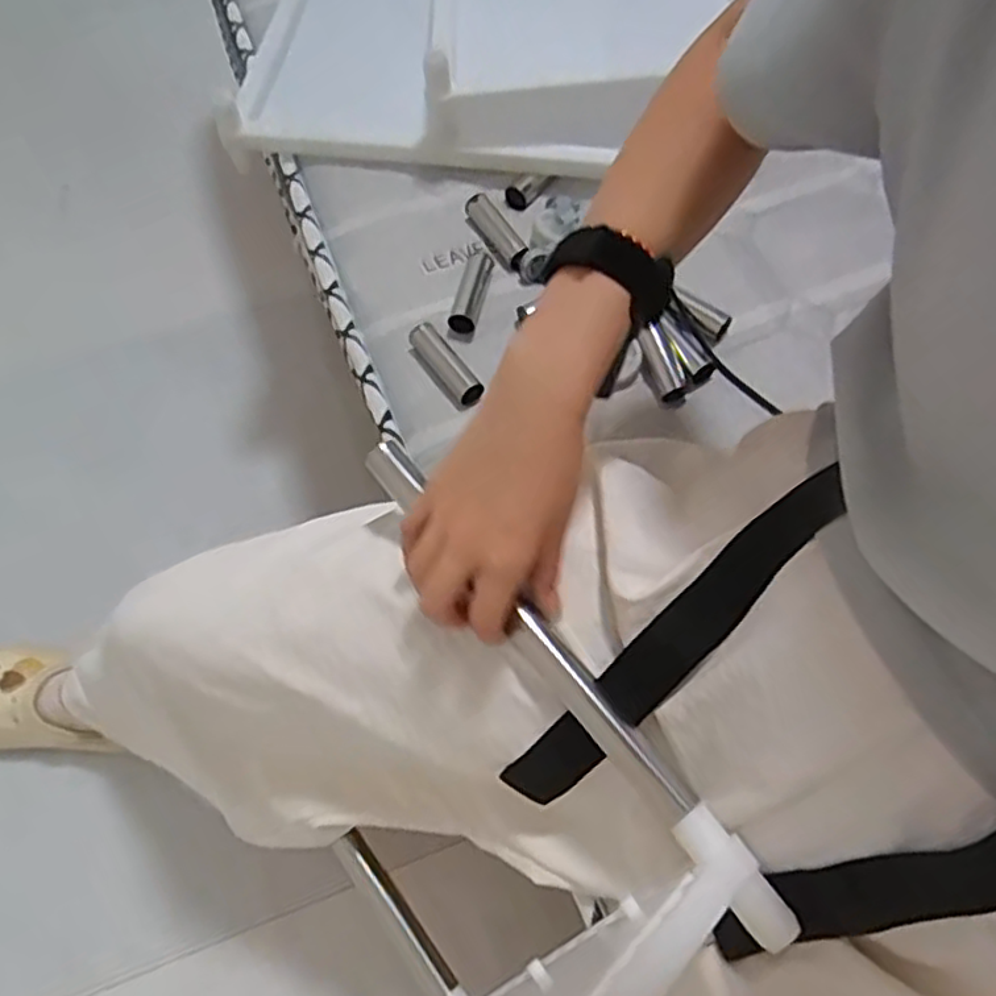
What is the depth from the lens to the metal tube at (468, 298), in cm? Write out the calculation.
Edges: (485, 249), (457, 336)
Real size across the line of sight ~ 7.5 cm
Size in the image = sqrt((485 - 457)**2 + (336 - 249)**2) = 91 px
Focal length ~ 810 px
Distance from the camera = focal length * real size / size in the image = 810 * 7.5 / 91 = 66.8 cm
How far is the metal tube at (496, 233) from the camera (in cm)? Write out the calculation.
Edges: (466, 202), (519, 270)
Real size across the line of sight ~ 7.5 cm
Size in the image = sqrt((519 - 466)**2 + (270 - 202)**2) = 86 px
Distance from the camera = focal length * real size / size in the image = 810 * 7.5 / 86 = 70.6 cm
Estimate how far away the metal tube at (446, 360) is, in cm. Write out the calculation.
Edges: (412, 328), (476, 404)
Real size across the line of sight ~ 7.8 cm
Size in the image = sqrt((476 - 412)**2 + (404 - 328)**2) = 99 px
Distance from the camera = focal length * real size / size in the image = 810 * 7.8 / 99 = 63.8 cm
